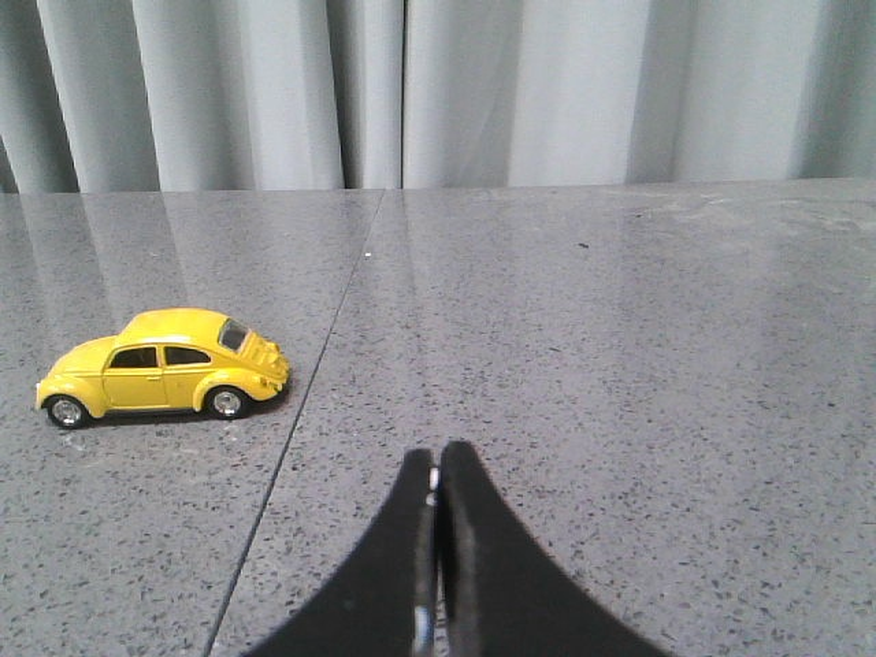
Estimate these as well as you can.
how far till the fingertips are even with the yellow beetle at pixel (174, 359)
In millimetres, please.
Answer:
Close to 169 mm.
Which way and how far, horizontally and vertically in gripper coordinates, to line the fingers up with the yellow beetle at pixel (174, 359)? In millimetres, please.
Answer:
Shift 116 mm to the left and 51 mm down.
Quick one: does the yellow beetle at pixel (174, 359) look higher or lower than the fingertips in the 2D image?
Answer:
The yellow beetle at pixel (174, 359) is higher in the 2D image.
